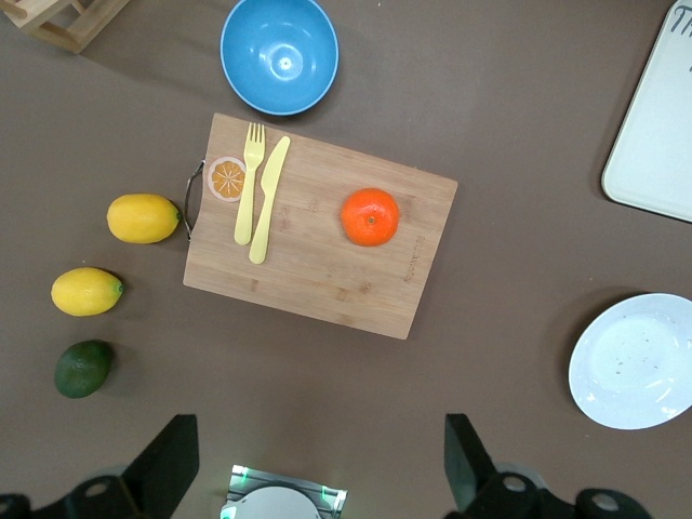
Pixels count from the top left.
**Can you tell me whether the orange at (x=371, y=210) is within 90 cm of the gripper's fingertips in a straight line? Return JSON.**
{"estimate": true}

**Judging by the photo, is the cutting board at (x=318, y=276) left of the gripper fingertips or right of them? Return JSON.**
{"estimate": "left"}

